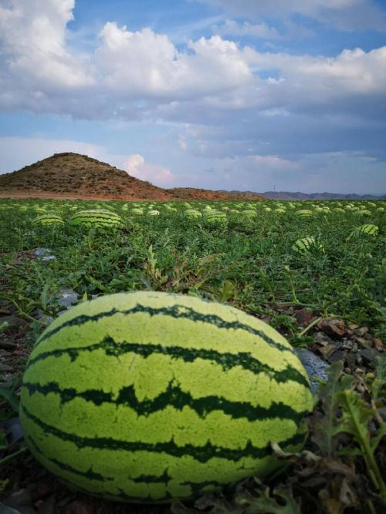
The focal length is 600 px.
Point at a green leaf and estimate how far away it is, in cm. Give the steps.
Pixel: (329, 409)
Edge pixels: (323, 455), (337, 361)
Apparent span = √((337 − 323)² + (455 − 361)²) = 95 px
Actual span ≈ 10.6 cm
Depth = focal length × actual span / apparent span = 600 × 10.6 / 95 = 66.9 cm
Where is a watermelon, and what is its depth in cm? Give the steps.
Pixel: (160, 396)
Edge pixels: (22, 398), (310, 396)
Apparent span = √((310 − 22)² + (398 − 396)²) = 288 px
Actual span ≈ 32.0 cm
Depth = focal length × actual span / apparent span = 600 × 32.0 / 288 = 66.7 cm
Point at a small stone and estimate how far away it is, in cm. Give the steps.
Pixel: (312, 366)
Edge pixels: (302, 348), (318, 384)
Apparent span = √((318 − 302)² + (384 − 348)²) = 39 px
Actual span ≈ 6.4 cm
Depth = focal length × actual span / apparent span = 600 × 6.4 / 39 = 98.5 cm
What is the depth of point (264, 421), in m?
0.664
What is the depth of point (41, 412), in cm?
67.5
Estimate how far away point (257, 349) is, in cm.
69.9
